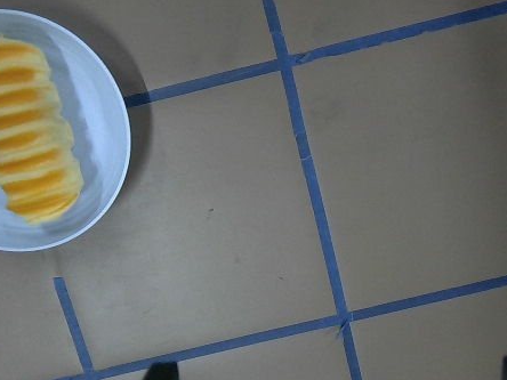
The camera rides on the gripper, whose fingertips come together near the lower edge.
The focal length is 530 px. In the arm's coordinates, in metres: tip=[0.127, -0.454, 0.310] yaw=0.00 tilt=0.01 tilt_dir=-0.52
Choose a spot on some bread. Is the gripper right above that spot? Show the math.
Bread: pixel (23, 129)
Going straight down, the gripper lands at: (309, 203)
Offset right in the picture ~ -0.228 m
Offset up in the picture ~ 0.073 m
Picture right, in the arm's axes = (cos(yaw), sin(yaw)) = (cos(0.00), sin(0.00)) = (1.000, 0.000)
Picture up, in the arm's axes = (-sin(yaw), cos(yaw)) = (0.000, 1.000)
Move = offset right * picture right + offset up * picture up = -0.228 * (1.000, 0.000) + 0.073 * (0.000, 1.000) = (-0.228, 0.073) m
New position = tip + move = (0.127, -0.454) + (-0.228, 0.073) = (-0.101, -0.381) m
Length of the move = sqrt((-0.228)**2 + 0.073**2) = 0.239 m
Lined up (within 0.02 m)? 0.239 >= 0.02, so no
